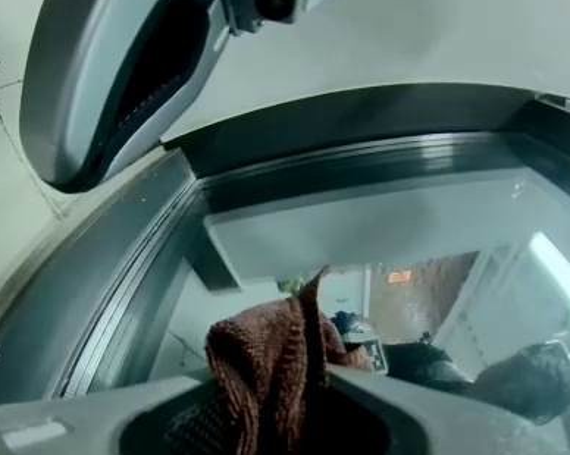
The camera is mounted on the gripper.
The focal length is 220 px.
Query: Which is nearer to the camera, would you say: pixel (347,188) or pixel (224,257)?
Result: pixel (347,188)
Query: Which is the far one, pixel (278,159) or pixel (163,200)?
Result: pixel (278,159)
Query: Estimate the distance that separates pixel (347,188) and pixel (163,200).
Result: 355 millimeters
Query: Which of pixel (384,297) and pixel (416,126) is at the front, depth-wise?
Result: pixel (416,126)
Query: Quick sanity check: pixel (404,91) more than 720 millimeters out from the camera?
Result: nope
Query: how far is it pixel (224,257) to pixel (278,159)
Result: 337 millimeters
